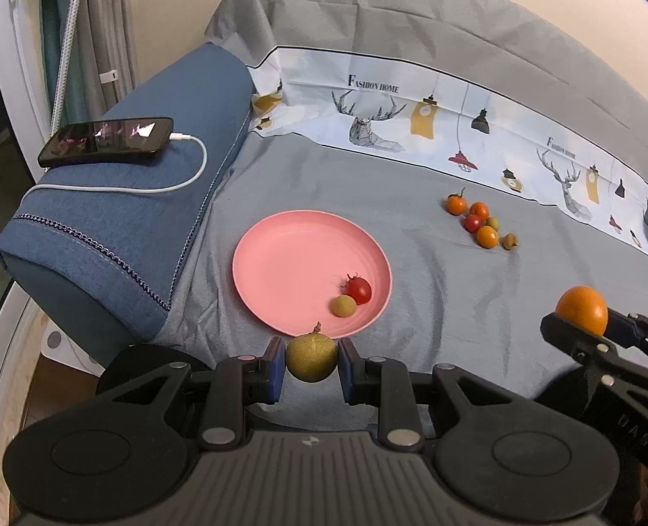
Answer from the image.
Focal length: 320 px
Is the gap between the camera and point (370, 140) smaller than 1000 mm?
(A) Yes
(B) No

A

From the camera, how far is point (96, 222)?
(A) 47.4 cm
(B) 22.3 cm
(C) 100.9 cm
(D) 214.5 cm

B

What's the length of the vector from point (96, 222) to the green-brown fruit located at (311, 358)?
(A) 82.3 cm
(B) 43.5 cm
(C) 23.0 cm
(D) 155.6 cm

C

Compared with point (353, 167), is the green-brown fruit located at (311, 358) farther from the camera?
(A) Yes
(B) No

B

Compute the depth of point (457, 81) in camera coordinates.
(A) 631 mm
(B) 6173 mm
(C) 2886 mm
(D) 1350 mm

A

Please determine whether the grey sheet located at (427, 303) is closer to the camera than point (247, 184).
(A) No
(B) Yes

B

